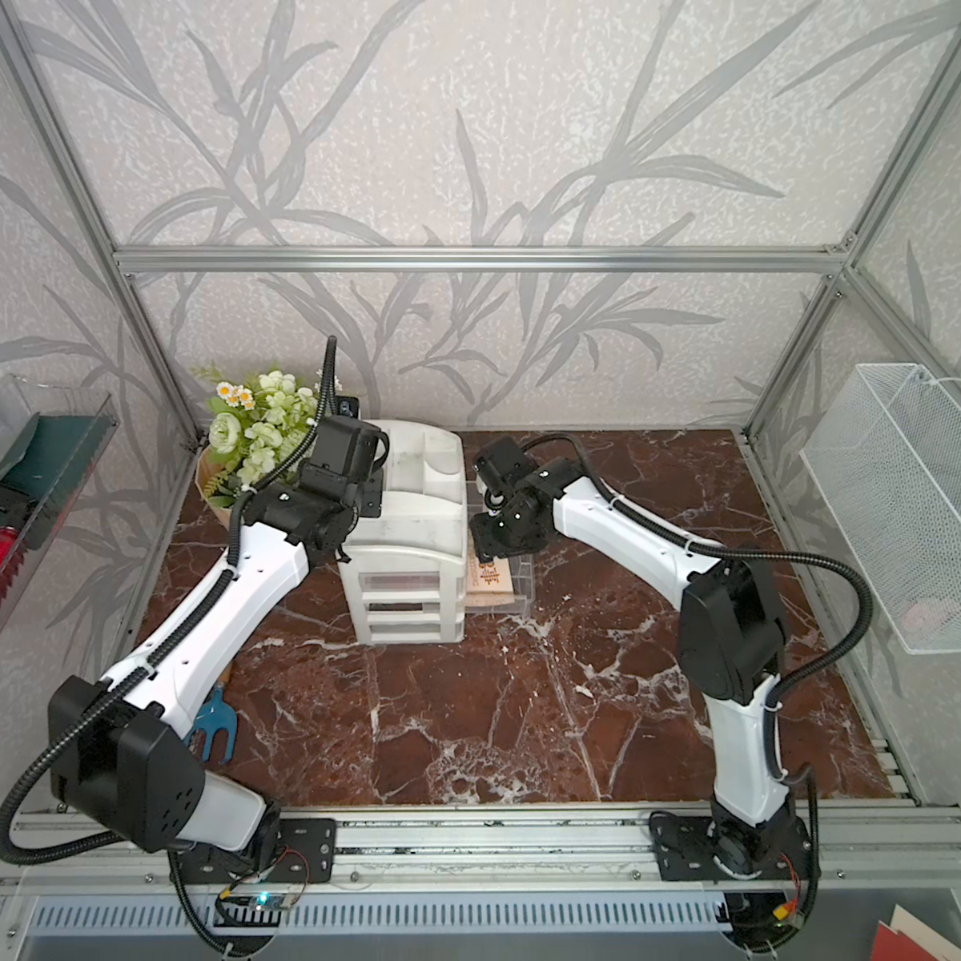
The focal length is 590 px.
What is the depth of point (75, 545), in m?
0.903
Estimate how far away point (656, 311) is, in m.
1.065
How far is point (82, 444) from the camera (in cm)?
71.2
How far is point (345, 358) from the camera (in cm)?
114.3
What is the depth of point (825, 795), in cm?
79.7
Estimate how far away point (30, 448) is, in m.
0.737
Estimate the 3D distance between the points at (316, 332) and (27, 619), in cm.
63.9
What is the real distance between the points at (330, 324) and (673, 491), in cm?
72.6
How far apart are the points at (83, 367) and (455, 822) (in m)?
0.869
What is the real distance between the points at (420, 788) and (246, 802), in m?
0.267
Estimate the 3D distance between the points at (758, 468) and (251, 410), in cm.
100.1
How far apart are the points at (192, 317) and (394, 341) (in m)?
0.365
